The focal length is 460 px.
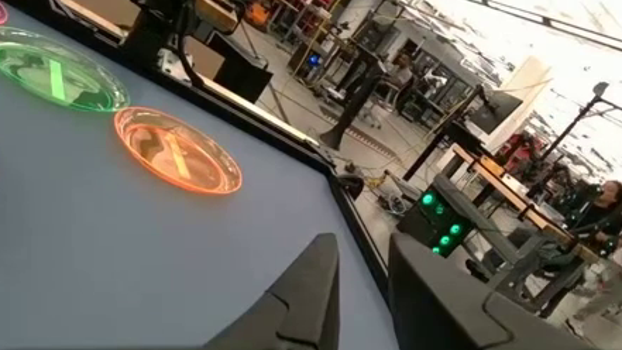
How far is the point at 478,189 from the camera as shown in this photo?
11.317 feet

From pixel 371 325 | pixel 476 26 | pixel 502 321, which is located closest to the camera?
pixel 502 321

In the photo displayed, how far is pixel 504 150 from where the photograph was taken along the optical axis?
12.244 feet

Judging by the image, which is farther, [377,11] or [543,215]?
[377,11]

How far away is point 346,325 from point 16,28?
0.54 metres

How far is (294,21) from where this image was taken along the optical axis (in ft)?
17.21

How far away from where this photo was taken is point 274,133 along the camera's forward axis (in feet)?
2.94

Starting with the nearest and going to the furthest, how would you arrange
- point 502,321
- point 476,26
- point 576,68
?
point 502,321 → point 576,68 → point 476,26

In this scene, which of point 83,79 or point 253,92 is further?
point 253,92

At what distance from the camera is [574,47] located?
4.59 metres

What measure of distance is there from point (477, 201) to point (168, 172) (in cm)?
326.2

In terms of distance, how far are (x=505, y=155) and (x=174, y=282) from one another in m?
3.70

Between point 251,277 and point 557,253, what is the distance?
10.935 feet

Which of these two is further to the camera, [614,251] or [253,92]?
[614,251]

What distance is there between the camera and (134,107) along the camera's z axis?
597 mm

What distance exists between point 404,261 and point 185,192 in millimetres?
449

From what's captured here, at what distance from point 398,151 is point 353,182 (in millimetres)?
3992

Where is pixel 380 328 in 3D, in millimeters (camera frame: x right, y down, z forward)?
(80, 176, 519)

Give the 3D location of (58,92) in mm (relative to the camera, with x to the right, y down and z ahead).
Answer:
(-281, -92, 514)

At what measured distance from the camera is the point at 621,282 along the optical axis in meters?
3.48

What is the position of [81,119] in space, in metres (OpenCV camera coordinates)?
(-0.252, -0.061, 0.506)

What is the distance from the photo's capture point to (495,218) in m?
3.35

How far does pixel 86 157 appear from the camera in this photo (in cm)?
45.0
